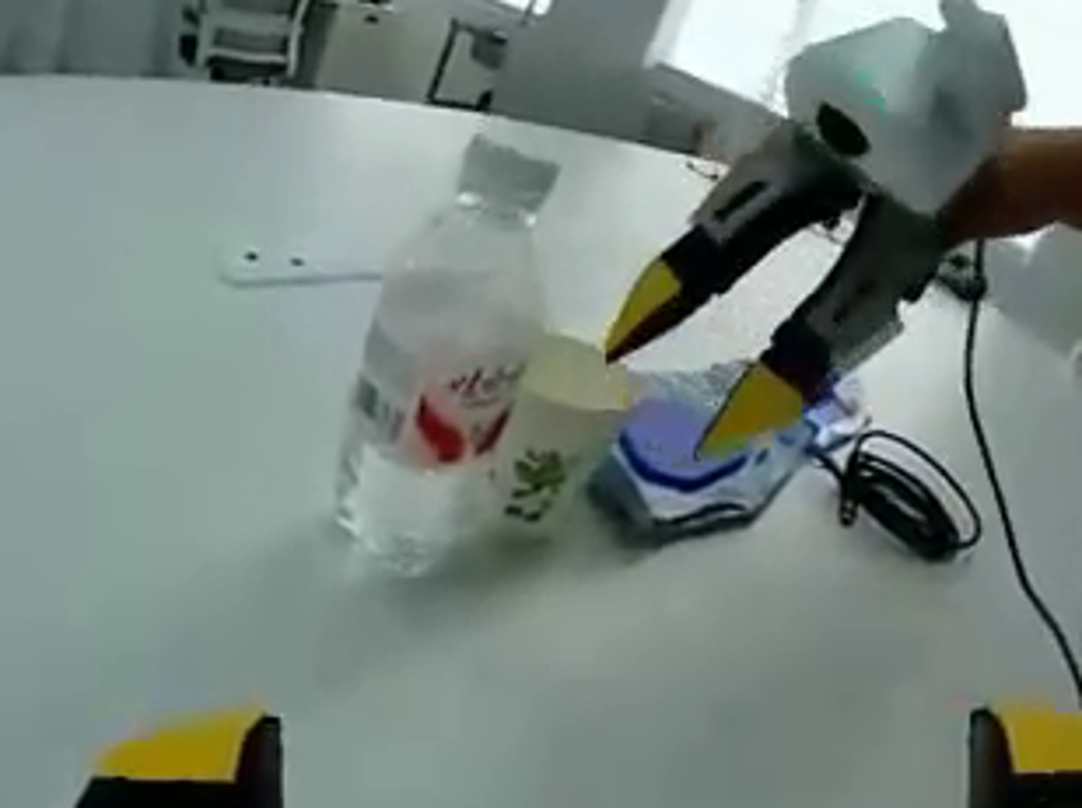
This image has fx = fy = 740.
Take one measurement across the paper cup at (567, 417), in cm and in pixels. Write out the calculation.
Actual size ≈ 9.0 cm
Endpoints: (528, 532), (592, 347)
Apparent size = √((592 − 528)² + (532 − 347)²) = 196 px
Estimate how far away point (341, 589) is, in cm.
27.0
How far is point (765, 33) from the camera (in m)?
2.655
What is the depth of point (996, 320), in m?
1.647
